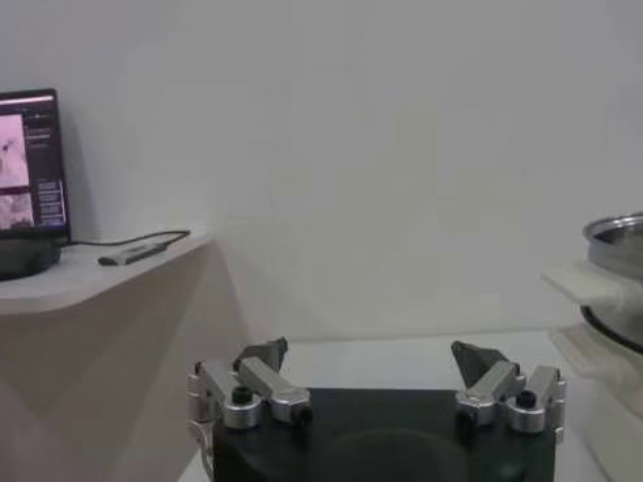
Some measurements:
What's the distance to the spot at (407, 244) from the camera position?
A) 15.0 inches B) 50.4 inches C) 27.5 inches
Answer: C)
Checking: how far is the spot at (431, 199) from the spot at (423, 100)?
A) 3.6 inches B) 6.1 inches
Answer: B)
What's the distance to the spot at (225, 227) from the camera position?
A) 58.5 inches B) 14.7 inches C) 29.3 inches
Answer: C)
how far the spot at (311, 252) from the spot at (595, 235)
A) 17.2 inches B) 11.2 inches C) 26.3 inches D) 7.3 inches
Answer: A)
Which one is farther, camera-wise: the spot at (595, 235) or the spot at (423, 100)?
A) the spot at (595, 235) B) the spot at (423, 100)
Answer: B)
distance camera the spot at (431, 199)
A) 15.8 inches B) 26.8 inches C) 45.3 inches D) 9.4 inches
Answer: B)
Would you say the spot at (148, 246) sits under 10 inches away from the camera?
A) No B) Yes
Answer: A)
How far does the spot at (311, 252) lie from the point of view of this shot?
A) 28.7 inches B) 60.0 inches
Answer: A)
